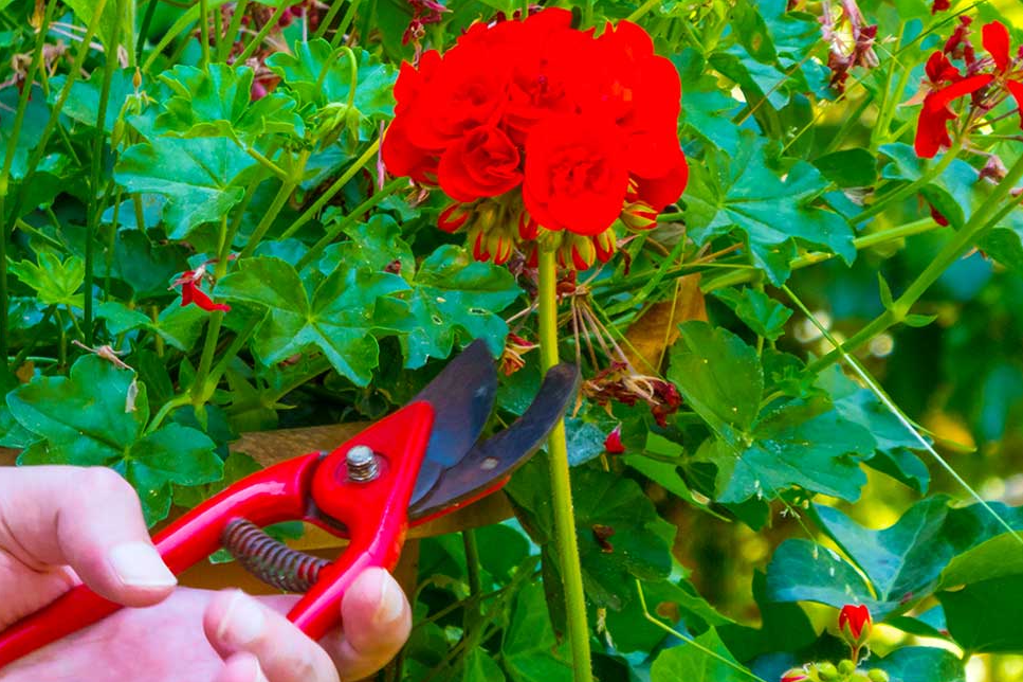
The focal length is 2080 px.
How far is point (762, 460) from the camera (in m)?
0.651
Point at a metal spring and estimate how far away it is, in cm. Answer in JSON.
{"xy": [271, 557], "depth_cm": 53.7}
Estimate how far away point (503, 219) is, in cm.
57.2
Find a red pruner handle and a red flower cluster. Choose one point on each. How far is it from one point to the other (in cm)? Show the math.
Red pruner handle: at (364, 510), depth ~ 55.3 cm
Red flower cluster: at (542, 133), depth ~ 55.1 cm
Offset across the image ~ 11.1 cm
Depth offset = 55.3 - 55.1 = 0.2 cm
Total distance = sqrt(offset across the image**2 + depth offset**2) = sqrt(11.1**2 + 0.2**2) = 11.1 cm
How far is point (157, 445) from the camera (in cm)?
61.3
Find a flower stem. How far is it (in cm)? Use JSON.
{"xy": [938, 263], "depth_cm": 64.5}
